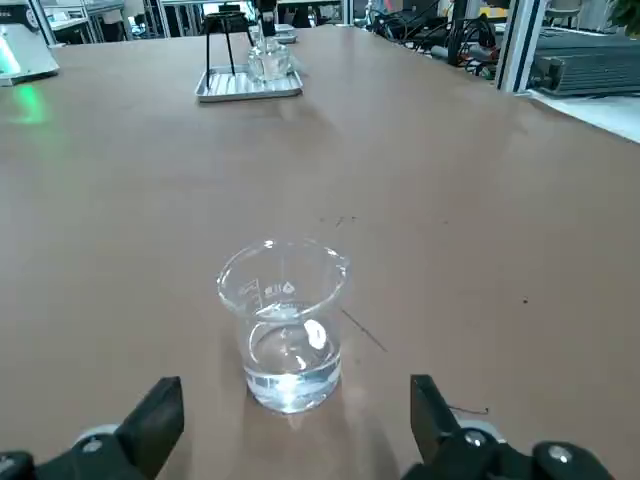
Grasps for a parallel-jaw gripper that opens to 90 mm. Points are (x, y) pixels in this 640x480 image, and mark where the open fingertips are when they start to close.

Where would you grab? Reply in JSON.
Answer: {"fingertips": [[204, 327], [369, 303]]}

